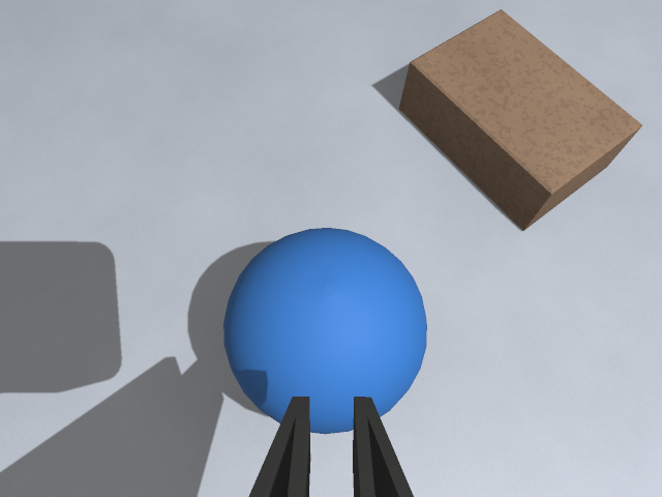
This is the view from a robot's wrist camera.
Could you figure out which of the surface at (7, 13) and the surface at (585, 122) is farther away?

the surface at (7, 13)

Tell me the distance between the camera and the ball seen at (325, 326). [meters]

0.129 metres

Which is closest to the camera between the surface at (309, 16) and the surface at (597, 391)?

the surface at (597, 391)

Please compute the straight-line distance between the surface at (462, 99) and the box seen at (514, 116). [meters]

0.019 metres

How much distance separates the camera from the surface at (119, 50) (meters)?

0.237 metres

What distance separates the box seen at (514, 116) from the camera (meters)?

0.196 metres

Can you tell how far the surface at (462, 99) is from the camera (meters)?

0.198 metres

